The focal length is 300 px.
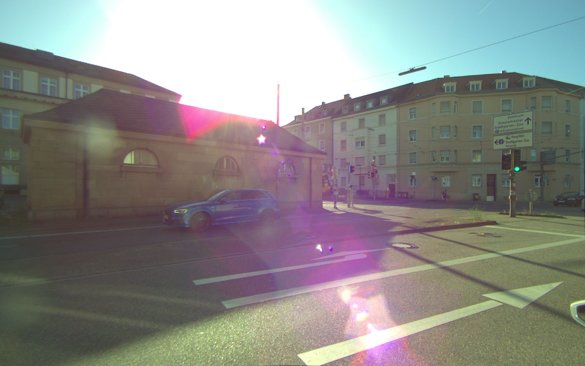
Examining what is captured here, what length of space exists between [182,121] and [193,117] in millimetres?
974

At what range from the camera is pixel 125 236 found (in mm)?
8422

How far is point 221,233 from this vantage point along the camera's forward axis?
918cm

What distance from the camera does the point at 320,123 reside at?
2408 inches

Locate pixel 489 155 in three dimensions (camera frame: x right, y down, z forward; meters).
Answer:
(27.85, -4.09, 42.84)

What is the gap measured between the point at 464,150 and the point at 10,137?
54.5 meters

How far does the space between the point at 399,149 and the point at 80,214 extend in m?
44.8

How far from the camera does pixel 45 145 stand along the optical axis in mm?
11020

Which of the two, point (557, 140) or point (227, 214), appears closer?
point (227, 214)

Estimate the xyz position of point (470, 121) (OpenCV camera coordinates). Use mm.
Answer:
(25385, -8829, 43357)

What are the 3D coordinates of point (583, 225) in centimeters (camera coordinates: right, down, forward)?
(1079, 145, 1119)

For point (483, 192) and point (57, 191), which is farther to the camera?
point (483, 192)

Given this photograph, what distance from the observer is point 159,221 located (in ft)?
38.5

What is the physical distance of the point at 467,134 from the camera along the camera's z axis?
43.5m

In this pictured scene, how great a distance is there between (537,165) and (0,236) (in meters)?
50.7

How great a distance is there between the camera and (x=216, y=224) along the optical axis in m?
10.3

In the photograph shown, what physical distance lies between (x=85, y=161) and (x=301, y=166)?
12.0 meters

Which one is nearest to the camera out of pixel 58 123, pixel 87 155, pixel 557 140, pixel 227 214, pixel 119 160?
pixel 227 214

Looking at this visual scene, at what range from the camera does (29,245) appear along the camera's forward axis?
7236 millimetres

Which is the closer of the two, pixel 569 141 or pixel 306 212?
pixel 306 212

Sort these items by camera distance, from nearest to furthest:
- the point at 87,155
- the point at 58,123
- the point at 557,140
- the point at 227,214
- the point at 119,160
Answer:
the point at 227,214, the point at 58,123, the point at 87,155, the point at 119,160, the point at 557,140

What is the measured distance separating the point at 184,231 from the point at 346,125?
49791 millimetres

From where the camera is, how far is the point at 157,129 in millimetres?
13570
